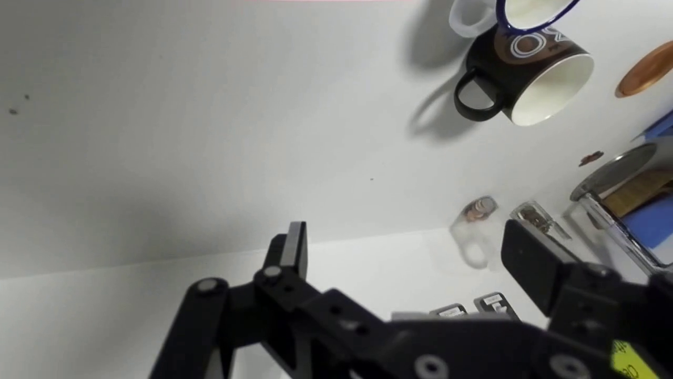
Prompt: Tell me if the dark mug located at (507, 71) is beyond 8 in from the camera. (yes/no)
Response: yes

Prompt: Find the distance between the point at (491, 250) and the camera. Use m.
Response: approximately 0.825 m

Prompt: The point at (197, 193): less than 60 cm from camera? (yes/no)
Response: yes

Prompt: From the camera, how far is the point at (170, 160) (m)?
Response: approximately 0.373 m

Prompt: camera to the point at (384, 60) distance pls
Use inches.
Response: approximately 14.6 in

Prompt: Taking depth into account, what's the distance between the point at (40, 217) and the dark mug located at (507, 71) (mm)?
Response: approximately 499 mm

